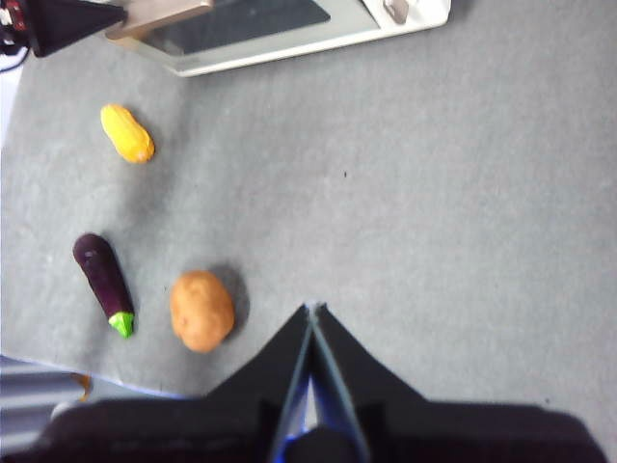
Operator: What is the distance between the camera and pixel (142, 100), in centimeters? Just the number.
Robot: 66.6
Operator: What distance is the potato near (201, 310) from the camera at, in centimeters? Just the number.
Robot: 44.8
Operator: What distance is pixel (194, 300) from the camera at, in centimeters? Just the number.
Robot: 45.2
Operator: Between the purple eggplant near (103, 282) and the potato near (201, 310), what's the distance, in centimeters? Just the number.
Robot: 20.1
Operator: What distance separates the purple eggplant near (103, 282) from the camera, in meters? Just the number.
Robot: 0.569
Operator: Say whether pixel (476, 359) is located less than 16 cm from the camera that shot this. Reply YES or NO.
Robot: NO.
